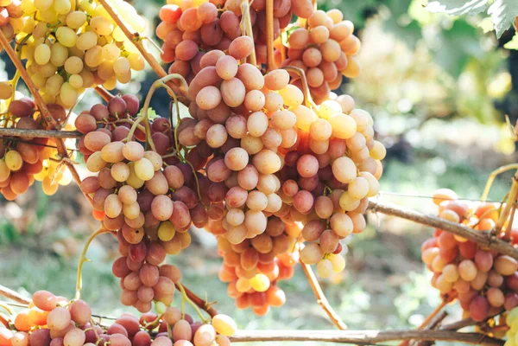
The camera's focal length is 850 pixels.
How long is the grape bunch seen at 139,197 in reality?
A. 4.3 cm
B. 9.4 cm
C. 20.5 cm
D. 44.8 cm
C
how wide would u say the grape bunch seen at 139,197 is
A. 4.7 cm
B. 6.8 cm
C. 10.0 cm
C
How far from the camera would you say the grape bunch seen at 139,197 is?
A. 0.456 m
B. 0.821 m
B
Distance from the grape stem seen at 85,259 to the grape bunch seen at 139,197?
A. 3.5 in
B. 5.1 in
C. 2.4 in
B
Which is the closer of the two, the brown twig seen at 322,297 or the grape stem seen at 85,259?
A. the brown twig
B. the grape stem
B
